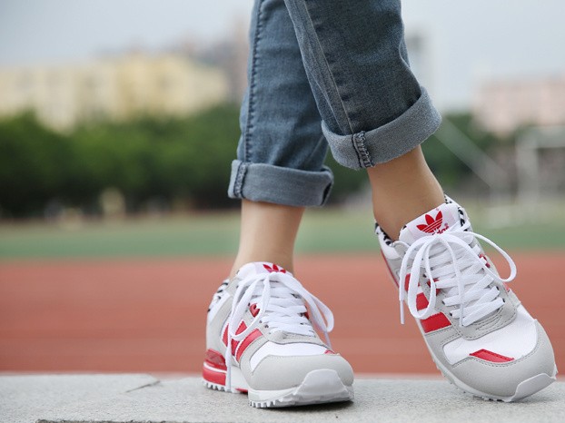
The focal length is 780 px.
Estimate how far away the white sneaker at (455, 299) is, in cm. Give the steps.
Edge pixels: (428, 211), (514, 401)
True size across the view ≈ 25.8 cm
Size in the image = √((514 − 428)² + (401 − 211)²) = 209 px
Depth = focal length × true size / size in the image = 780 × 25.8 / 209 = 96.3 cm
